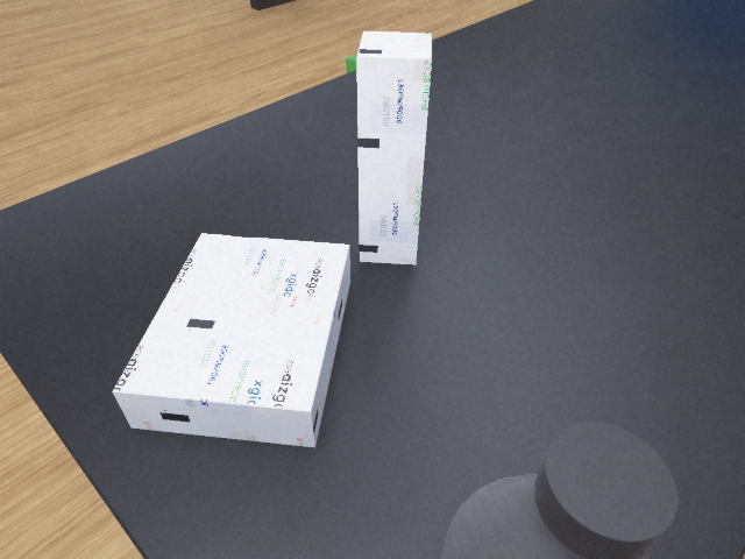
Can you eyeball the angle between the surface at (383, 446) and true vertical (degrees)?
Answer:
90 deg.
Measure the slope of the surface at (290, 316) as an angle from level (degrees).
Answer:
0 deg.
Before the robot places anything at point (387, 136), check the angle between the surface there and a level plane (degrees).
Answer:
90 deg.
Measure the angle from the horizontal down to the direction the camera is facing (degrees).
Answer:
42 deg.
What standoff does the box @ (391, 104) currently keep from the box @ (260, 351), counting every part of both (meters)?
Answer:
0.028 m.
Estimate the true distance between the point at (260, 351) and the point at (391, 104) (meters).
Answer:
0.200 m.
